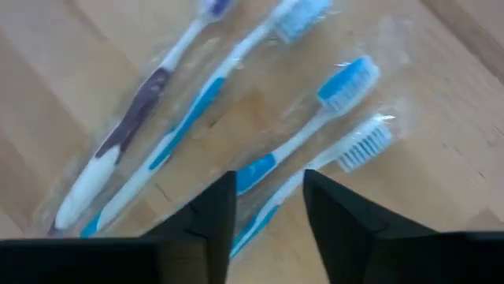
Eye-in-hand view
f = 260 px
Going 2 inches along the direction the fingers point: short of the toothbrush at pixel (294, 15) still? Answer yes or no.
no
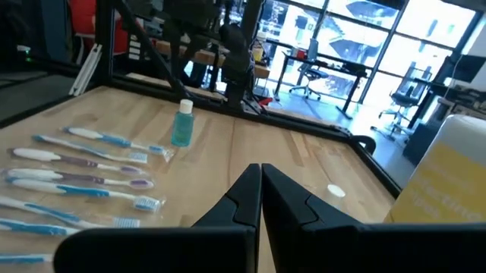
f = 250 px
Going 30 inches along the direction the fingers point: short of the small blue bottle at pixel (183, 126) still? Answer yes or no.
no
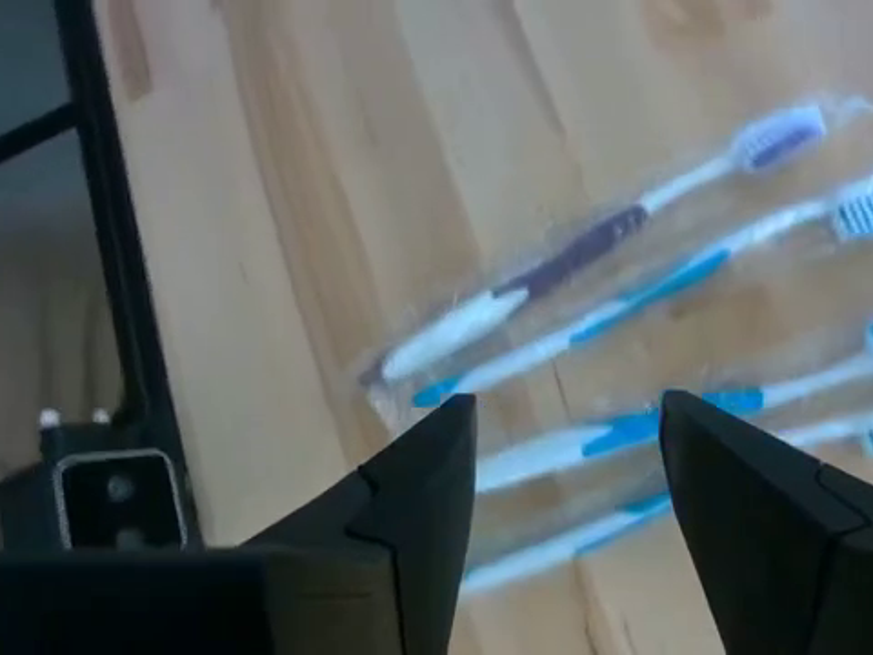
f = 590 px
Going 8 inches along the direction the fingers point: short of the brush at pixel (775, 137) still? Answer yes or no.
no
